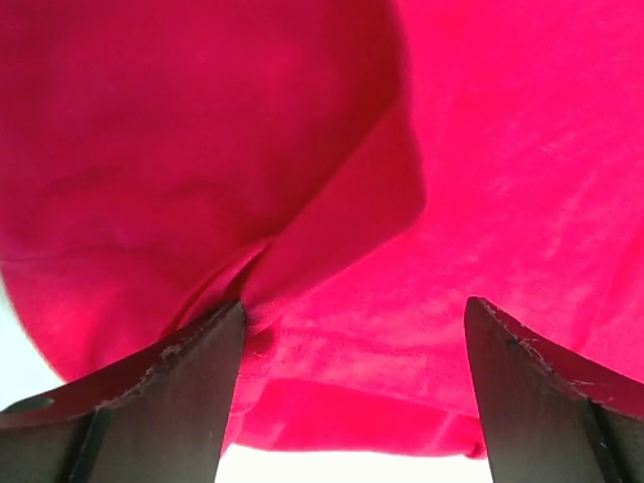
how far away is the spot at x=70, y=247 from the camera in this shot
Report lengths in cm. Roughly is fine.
14 centimeters

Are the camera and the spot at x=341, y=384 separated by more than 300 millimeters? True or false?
false

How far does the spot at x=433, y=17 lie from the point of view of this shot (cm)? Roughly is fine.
13 centimeters

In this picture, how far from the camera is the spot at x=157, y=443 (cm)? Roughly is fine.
9 centimeters

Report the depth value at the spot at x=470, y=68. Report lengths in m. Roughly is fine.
0.14 meters

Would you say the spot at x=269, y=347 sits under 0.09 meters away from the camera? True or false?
false

